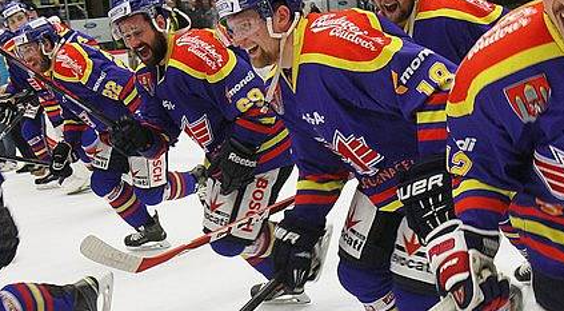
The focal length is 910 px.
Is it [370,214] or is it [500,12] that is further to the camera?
[500,12]

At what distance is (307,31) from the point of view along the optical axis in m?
2.36

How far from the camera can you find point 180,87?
3568mm

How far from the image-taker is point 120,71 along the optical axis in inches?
187

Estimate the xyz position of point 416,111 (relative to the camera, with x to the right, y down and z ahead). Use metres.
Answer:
(0.32, -0.10, 2.15)

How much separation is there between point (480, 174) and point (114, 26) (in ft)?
8.04

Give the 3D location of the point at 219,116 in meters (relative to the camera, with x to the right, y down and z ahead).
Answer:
(-0.25, -0.15, 3.62)

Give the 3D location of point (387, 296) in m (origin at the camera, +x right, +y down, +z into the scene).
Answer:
(0.30, 0.40, 2.57)

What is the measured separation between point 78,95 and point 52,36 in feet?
2.39

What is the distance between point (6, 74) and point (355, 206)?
666 cm

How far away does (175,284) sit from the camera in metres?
4.08

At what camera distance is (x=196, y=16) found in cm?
1116

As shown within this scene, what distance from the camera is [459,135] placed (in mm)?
1673

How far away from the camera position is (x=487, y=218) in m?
1.66

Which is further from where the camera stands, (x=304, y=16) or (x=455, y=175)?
(x=304, y=16)

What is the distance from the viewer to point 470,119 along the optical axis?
5.37ft

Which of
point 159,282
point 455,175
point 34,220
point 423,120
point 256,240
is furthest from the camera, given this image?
point 34,220

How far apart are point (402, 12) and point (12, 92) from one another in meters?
4.27

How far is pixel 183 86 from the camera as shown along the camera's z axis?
140 inches

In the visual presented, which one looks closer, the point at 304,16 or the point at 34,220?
the point at 304,16

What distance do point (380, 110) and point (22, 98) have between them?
511 centimetres

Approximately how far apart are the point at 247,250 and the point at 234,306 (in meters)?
0.37

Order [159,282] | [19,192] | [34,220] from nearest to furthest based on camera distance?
[159,282], [34,220], [19,192]
